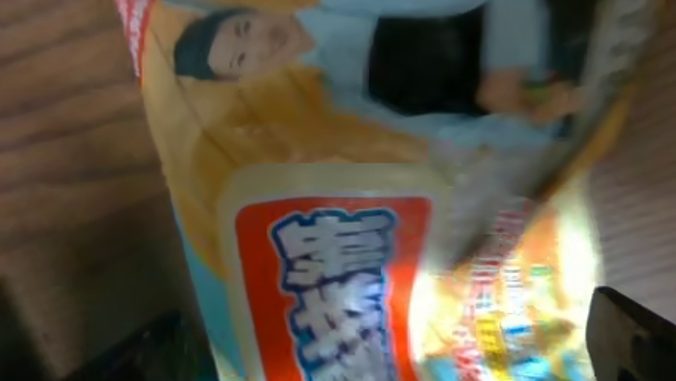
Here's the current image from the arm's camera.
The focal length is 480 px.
**i need the depth for pixel (79, 303)
Reply in plain English.**
I'd say 7.3 inches.

**Point to the bag, then give the depth in inches.**
(396, 184), 3.7 inches

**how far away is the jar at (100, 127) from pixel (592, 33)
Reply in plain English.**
No jar in view, so I can't say.

